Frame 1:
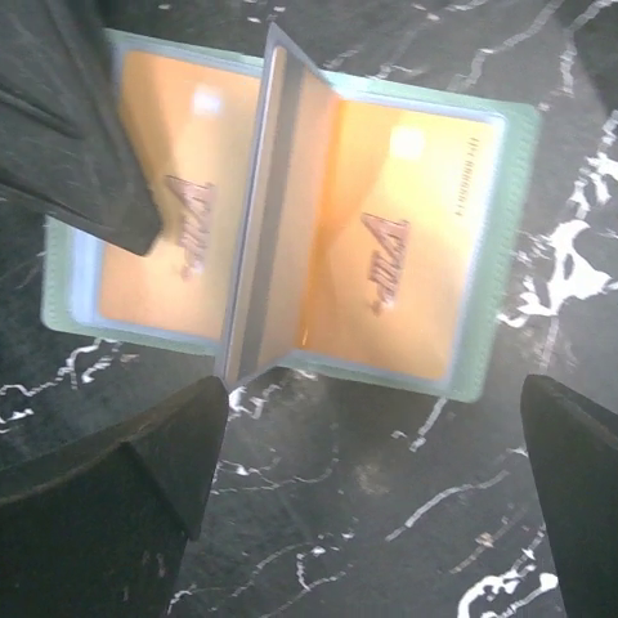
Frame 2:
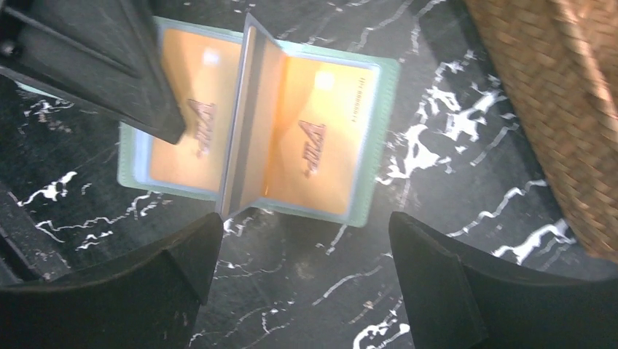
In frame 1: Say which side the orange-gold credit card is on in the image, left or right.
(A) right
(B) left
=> B
